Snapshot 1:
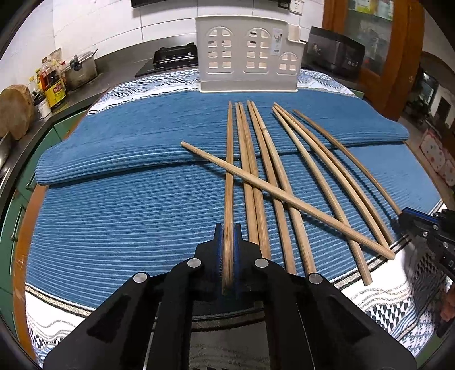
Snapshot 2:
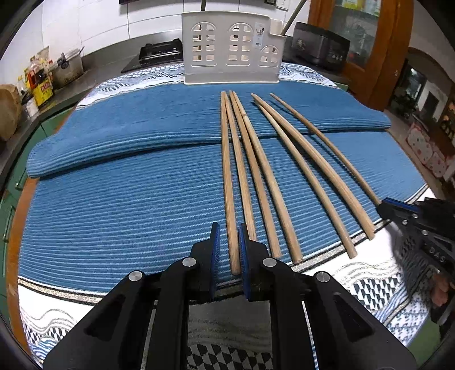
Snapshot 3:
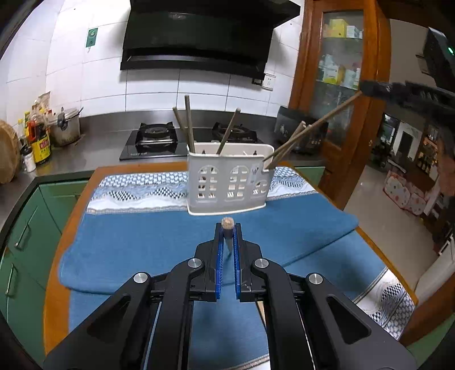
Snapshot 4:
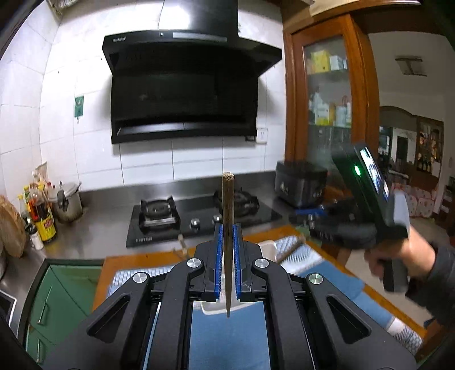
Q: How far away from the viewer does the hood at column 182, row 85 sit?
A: Approximately 83.6 centimetres
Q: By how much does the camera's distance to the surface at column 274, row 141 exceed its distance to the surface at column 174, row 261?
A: Approximately 75.1 centimetres
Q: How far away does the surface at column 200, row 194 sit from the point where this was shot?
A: Approximately 113.5 centimetres
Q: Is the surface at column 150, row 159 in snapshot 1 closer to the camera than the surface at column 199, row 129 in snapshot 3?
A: Yes
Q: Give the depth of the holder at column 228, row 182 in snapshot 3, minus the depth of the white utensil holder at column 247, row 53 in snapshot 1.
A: 12.4 centimetres
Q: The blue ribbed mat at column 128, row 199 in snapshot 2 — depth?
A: Approximately 13.9 centimetres
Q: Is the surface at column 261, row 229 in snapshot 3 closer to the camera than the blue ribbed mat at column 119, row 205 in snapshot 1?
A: No
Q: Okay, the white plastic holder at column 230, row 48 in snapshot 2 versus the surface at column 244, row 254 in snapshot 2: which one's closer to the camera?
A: The surface at column 244, row 254 in snapshot 2
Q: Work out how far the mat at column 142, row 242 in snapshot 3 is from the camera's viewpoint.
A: Approximately 28.5 centimetres
